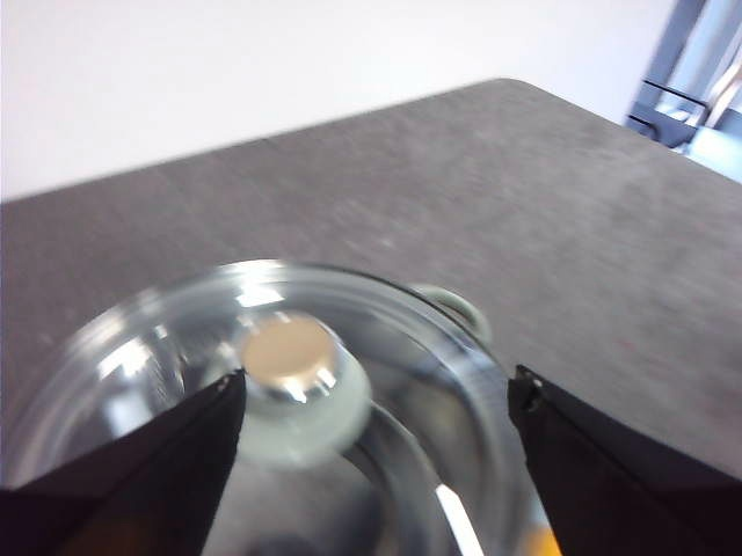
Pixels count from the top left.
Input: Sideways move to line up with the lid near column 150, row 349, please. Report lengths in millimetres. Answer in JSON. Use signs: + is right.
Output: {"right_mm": -128}
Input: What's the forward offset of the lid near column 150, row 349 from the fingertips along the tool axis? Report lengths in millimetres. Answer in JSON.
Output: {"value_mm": 148}
